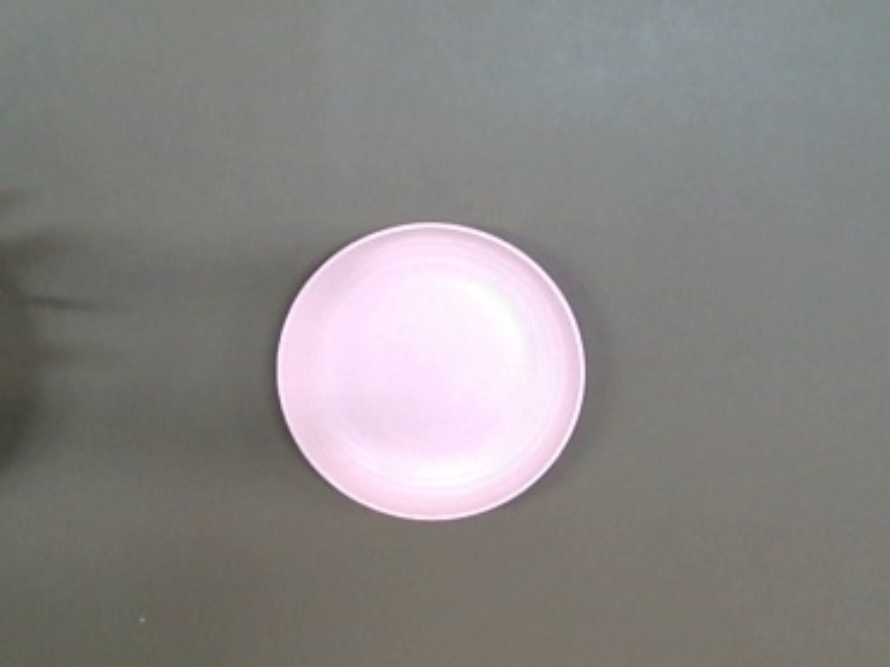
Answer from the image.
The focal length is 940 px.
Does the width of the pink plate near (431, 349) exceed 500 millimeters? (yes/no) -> No.
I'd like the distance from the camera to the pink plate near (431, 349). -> About 617 millimeters.
